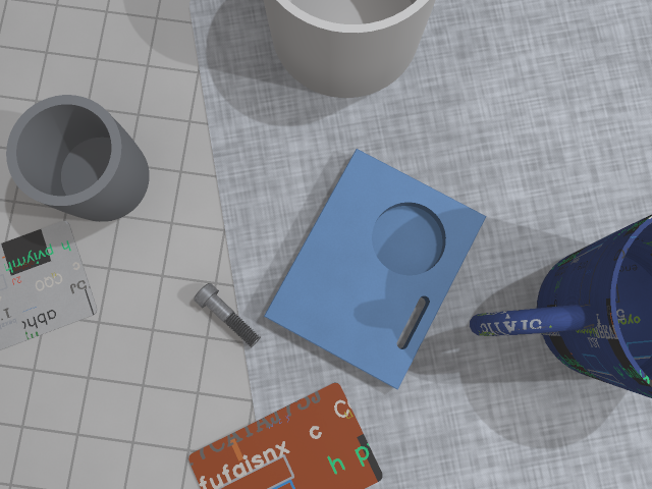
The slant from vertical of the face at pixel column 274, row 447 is 90 deg.
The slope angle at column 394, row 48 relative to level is 89 deg.
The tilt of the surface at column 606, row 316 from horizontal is 87 deg.
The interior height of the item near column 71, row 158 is 4.4 cm.
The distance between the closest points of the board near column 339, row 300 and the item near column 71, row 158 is 8.9 cm.
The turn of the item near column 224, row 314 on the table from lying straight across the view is 43 deg.
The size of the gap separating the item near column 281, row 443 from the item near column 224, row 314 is 3.5 cm.
